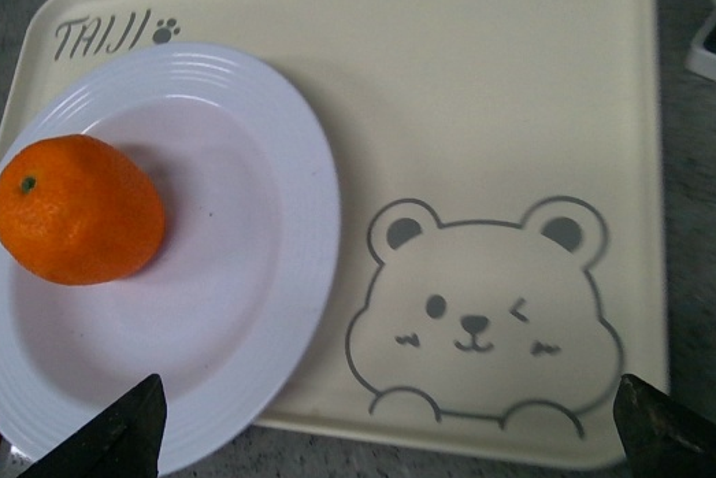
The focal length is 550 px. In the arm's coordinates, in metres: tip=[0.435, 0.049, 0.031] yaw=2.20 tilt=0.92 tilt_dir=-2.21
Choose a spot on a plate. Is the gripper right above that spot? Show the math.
Plate: at (218, 318)
Going straight down, the gripper lands at: (470, 428)
Error right in the image ≈ -0.117 m
Error up in the image ≈ 0.052 m
Image right, in the arm's axes = (cos(yaw), sin(yaw)) = (cos(2.20), sin(2.20)) = (-0.589, 0.808)
Image up, in the arm's axes = (-sin(yaw), cos(yaw)) = (-0.808, -0.589)
Move = error right * image right + error up * image up = -0.117 * (-0.589, 0.808) + 0.052 * (-0.808, -0.589) = (0.027, -0.125) m
New position = tip + move = (0.435, 0.049) + (0.027, -0.125) = (0.462, -0.076) m
Distance to move = sqrt(0.027^2 + (-0.125)^2) = 0.128 m
Lined up (within 0.02 m)? 0.128 >= 0.02, so no
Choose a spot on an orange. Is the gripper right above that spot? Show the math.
Orange: at (78, 215)
Going straight down, the gripper lands at: (470, 428)
Error right in the image ≈ -0.155 m
Error up in the image ≈ 0.087 m
Image right, in the arm's axes = (cos(yaw), sin(yaw)) = (cos(2.20), sin(2.20)) = (-0.589, 0.808)
Image up, in the arm's axes = (-sin(yaw), cos(yaw)) = (-0.808, -0.589)
Move = error right * image right + error up * image up = -0.155 * (-0.589, 0.808) + 0.087 * (-0.808, -0.589) = (0.021, -0.176) m
New position = tip + move = (0.435, 0.049) + (0.021, -0.176) = (0.456, -0.127) m
Distance to move = sqrt(0.021^2 + (-0.176)^2) = 0.177 m
Lined up (within 0.02 m)? 0.177 >= 0.02, so no
